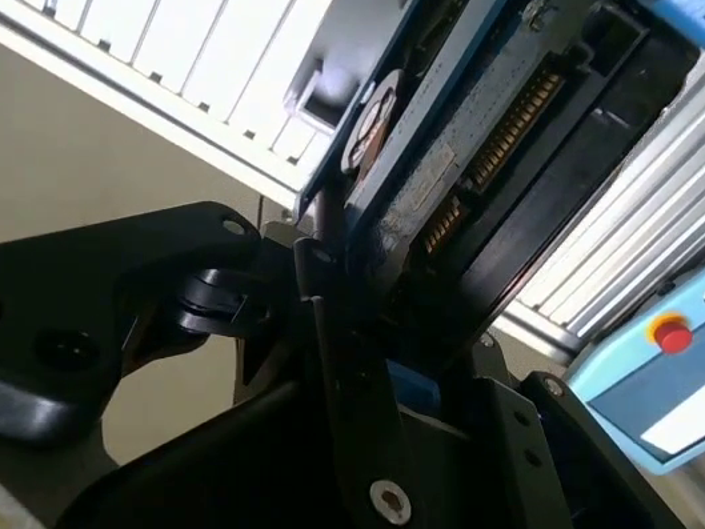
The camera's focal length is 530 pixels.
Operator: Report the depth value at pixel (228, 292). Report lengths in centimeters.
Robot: 10.0 centimeters
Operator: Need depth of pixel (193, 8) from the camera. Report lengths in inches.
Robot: 14.9 inches
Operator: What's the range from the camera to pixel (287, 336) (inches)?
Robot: 3.8 inches
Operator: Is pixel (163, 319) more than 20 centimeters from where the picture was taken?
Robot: No
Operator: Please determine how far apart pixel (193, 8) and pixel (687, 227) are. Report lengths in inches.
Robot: 18.0 inches
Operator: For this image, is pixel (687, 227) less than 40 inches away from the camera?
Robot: Yes
